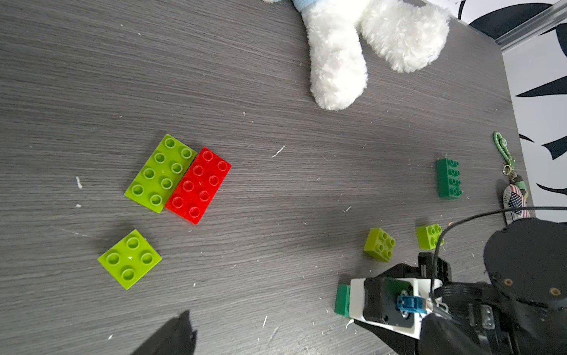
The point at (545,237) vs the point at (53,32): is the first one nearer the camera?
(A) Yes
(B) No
A
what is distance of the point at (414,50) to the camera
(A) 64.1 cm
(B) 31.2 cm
B
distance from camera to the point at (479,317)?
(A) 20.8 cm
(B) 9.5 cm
A
